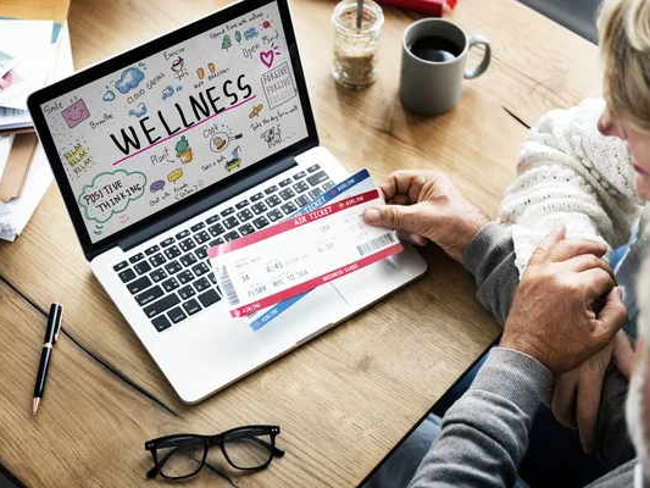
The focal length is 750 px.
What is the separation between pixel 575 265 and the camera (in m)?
0.96

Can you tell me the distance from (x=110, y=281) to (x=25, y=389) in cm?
17

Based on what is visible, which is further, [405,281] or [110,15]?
[110,15]

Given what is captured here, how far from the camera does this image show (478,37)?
1.17m

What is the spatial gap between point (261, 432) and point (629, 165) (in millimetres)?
610

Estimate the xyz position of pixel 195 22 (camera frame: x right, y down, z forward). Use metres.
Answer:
(-0.16, -0.28, 0.95)

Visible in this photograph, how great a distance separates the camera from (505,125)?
1.19 meters

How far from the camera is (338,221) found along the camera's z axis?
3.41ft

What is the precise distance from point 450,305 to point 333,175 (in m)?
0.26

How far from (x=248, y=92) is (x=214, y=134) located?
75mm

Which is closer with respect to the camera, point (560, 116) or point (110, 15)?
point (560, 116)

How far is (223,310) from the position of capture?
3.23 feet

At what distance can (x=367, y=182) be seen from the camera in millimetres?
1063

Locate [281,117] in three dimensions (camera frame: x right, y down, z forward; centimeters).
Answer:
(-6, -18, 108)

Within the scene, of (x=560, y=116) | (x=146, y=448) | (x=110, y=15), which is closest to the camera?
(x=146, y=448)

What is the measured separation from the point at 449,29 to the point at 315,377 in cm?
58

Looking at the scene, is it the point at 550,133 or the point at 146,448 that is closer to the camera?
the point at 146,448

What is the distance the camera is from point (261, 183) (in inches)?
43.3

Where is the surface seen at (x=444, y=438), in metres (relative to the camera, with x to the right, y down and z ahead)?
(0.14, 0.23, 0.88)

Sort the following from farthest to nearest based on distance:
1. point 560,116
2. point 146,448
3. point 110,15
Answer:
point 110,15
point 560,116
point 146,448

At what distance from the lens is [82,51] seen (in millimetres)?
1249

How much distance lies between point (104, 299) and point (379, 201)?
1.32ft

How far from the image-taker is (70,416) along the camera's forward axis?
0.92 metres
